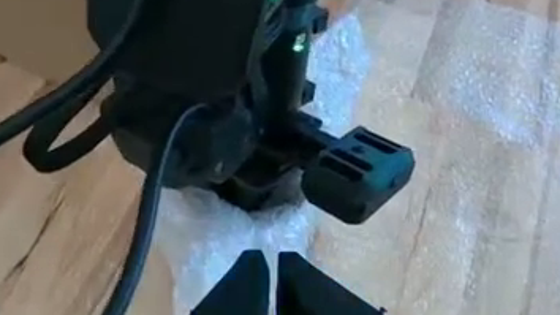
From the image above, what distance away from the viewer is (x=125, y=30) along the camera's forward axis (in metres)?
0.174

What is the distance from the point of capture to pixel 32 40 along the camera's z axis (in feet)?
1.339

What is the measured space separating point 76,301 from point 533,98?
0.448m

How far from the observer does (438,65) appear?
1.710 ft

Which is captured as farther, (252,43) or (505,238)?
(505,238)

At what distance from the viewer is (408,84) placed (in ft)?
1.657

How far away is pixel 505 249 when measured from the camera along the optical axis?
0.430 metres

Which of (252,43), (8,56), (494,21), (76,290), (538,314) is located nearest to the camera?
(252,43)

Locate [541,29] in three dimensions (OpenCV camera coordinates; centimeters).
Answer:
(26.7, -13.1, 56.5)

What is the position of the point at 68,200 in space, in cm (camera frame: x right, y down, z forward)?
(-17.1, 3.4, 39.8)

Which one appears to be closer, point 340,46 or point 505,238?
point 505,238

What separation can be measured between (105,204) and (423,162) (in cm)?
27.4

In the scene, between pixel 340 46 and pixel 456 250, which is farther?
pixel 340 46

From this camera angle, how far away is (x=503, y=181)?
0.463 meters

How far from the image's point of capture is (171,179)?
0.237 metres

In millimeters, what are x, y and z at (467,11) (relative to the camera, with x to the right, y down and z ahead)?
(193, -151, 565)

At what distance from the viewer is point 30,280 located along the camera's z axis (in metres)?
0.361

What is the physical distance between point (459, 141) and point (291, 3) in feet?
0.943

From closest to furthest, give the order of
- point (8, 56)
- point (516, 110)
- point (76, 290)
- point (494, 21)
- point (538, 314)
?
point (76, 290), point (538, 314), point (8, 56), point (516, 110), point (494, 21)

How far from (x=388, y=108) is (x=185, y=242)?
228 mm

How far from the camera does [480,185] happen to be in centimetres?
45.8

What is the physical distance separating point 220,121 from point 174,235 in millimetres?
176
